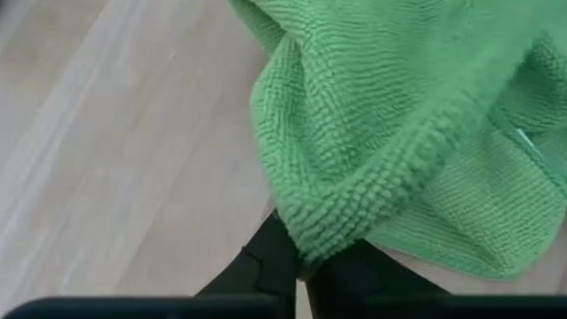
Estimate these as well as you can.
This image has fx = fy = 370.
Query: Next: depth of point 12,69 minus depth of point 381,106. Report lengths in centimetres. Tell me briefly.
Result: Depth difference is 10.2cm.
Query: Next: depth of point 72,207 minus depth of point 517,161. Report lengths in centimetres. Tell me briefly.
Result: Depth difference is 3.2cm.
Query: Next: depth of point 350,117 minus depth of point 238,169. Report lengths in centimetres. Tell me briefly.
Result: Depth difference is -7.6cm.
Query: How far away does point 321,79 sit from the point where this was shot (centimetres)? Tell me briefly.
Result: Roughly 10.2cm.
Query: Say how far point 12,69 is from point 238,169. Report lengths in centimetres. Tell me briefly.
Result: Estimated: 15.0cm.
